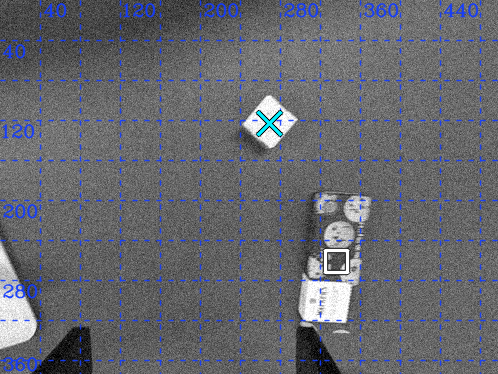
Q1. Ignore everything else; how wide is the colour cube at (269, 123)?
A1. About 59 mm.

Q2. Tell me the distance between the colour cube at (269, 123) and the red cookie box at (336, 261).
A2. Roughly 252 mm.

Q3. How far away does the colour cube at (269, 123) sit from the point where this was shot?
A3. Roughly 516 mm from the viewpoint.

